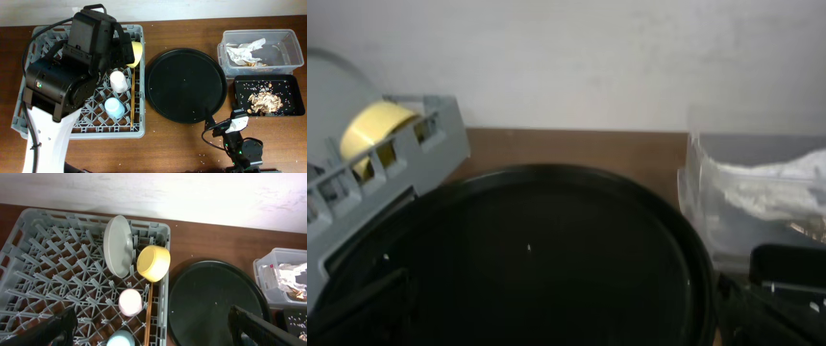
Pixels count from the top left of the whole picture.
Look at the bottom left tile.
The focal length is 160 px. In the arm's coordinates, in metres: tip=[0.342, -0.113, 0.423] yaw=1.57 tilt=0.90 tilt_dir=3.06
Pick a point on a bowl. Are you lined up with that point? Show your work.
Bowl: pixel (153, 262)
Going straight down, the gripper lands at: (138, 328)
Error right in the image ≈ 0.033 m
Error up in the image ≈ 0.172 m
Image right, in the arm's axes = (cos(yaw), sin(yaw)) = (cos(1.57), sin(1.57)) = (0.001, 1.000)
Image up, in the arm's axes = (-sin(yaw), cos(yaw)) = (-1.000, 0.001)
Move = error right * image right + error up * image up = 0.033 * (0.001, 1.000) + 0.172 * (-1.000, 0.001) = (-0.172, 0.033) m
Goal = tip + move = (0.342, -0.113) + (-0.172, 0.033) = (0.170, -0.080) m
Distance to move = sqrt((-0.172)^2 + 0.033^2) = 0.175 m
Lined up (within 0.02 m)? 0.175 >= 0.02, so no
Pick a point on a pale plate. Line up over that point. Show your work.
Pale plate: pixel (118, 245)
Going straight down, the gripper lands at: (138, 328)
Error right in the image ≈ -0.074 m
Error up in the image ≈ 0.234 m
Image right, in the arm's axes = (cos(yaw), sin(yaw)) = (cos(1.57), sin(1.57)) = (0.001, 1.000)
Image up, in the arm's axes = (-sin(yaw), cos(yaw)) = (-1.000, 0.001)
Move = error right * image right + error up * image up = -0.074 * (0.001, 1.000) + 0.234 * (-1.000, 0.001) = (-0.234, -0.074) m
Goal = tip + move = (0.342, -0.113) + (-0.234, -0.074) = (0.108, -0.187) m
Distance to move = sqrt((-0.234)^2 + (-0.074)^2) = 0.245 m
Lined up before the move (within 0.02 m)? 0.245 >= 0.02, so no
